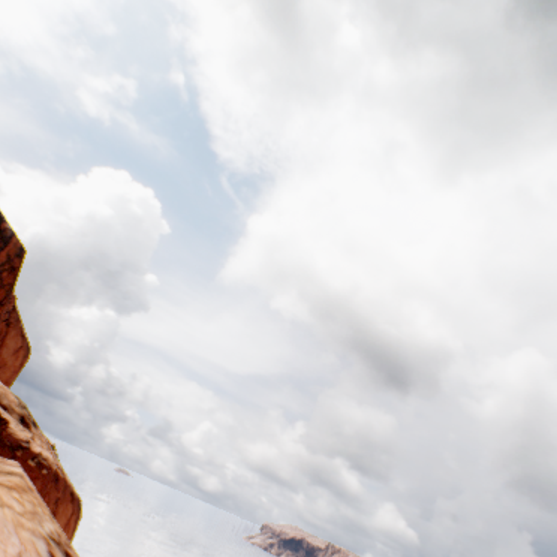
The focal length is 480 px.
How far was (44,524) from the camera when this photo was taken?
878cm

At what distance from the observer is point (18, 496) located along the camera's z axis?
8.75 meters

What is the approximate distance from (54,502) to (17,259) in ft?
35.5

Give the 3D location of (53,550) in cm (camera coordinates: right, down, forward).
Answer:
(-394, 485, 826)

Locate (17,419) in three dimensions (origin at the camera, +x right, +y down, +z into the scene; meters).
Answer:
(-11.93, 6.72, 22.42)

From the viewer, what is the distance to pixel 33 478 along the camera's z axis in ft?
60.8

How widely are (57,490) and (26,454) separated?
153 inches

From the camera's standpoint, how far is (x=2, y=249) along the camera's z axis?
18391 millimetres

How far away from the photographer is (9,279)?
19.2m

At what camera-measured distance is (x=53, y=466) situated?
66.2ft

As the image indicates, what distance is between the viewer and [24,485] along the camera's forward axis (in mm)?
9419

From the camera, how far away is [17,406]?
23.2 meters

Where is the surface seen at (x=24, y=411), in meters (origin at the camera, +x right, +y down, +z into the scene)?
(-12.32, 6.71, 23.87)

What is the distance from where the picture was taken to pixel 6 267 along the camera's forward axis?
18912 millimetres
